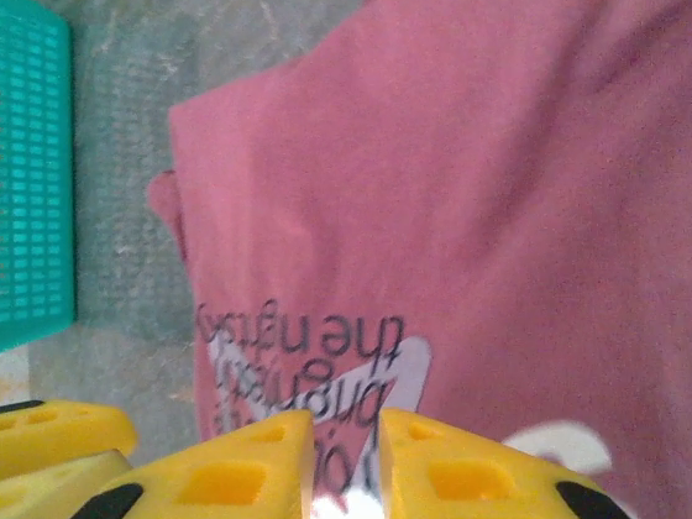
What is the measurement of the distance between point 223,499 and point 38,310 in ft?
1.35

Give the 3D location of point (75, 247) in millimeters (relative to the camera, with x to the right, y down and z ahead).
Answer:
(-245, -11, 435)

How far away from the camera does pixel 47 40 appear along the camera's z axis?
406mm

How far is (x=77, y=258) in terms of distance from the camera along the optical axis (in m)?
0.43

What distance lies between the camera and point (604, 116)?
12.2cm

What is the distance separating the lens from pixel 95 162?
15.63 inches

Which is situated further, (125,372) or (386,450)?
(125,372)

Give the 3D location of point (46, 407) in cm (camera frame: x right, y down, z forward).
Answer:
(-11.0, 5.4, 17.6)

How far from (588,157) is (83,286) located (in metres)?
0.43

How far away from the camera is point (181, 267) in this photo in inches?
11.86

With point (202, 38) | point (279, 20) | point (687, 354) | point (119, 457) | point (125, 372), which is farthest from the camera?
point (125, 372)

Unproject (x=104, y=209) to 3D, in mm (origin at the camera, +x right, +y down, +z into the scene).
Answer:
(-195, -41, 387)

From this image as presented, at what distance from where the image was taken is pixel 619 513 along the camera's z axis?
0.06 m

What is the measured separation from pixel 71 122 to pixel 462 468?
469 mm

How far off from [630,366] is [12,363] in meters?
0.70

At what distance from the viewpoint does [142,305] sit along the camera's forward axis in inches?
13.46

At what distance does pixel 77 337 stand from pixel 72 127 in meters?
0.19

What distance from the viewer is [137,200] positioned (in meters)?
0.34

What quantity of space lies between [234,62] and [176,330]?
0.549 feet

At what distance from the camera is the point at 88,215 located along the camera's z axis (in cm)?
41.1

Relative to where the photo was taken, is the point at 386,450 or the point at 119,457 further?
the point at 119,457

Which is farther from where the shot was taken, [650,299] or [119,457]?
[119,457]

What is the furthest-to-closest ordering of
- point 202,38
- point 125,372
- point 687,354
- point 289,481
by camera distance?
point 125,372, point 202,38, point 687,354, point 289,481
